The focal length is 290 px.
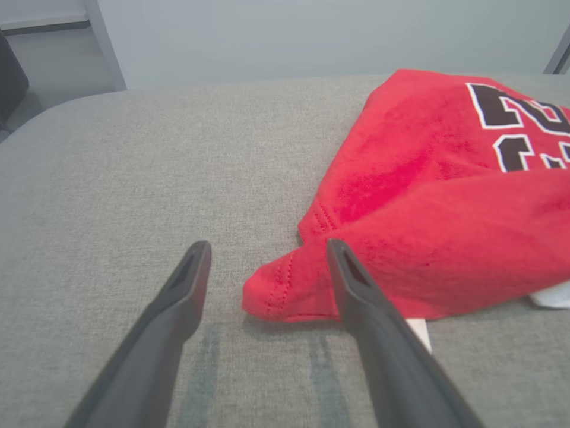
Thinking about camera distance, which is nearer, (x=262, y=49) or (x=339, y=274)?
(x=339, y=274)

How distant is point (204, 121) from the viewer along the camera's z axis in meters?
0.268

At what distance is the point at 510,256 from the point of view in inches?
4.79

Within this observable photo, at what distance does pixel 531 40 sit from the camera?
593 millimetres

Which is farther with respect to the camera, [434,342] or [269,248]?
[269,248]

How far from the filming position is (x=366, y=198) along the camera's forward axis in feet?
0.557

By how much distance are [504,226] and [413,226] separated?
0.128ft

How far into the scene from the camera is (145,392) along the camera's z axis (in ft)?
0.191

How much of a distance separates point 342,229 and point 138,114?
0.256 meters

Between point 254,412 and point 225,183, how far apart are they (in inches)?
5.37

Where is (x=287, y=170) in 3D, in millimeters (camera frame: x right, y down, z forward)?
(1, -31, 211)

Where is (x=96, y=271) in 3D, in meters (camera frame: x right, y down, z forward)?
(-0.106, 0.033, 0.160)

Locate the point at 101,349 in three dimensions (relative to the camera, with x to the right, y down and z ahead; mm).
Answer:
(-86, 64, 134)

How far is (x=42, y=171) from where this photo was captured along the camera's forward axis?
0.740 ft

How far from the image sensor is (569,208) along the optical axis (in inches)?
5.69

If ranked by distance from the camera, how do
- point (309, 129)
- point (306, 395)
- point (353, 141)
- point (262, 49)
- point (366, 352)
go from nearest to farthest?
point (366, 352) < point (306, 395) < point (353, 141) < point (309, 129) < point (262, 49)

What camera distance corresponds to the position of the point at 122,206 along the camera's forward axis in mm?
193

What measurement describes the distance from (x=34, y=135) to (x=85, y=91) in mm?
1323

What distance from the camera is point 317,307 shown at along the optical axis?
0.404 feet

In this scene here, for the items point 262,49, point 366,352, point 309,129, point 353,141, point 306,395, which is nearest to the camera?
point 366,352

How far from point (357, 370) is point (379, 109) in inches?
6.52

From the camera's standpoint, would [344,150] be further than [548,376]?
Yes

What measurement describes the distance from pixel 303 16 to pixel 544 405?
0.601m
